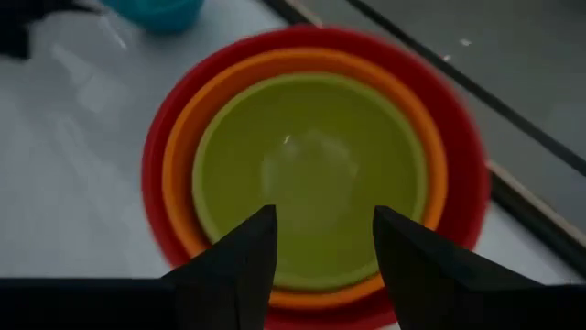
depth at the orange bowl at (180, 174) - 0.240 m
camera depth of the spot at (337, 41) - 0.284 m
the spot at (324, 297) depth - 0.206 m
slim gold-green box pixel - not in this picture
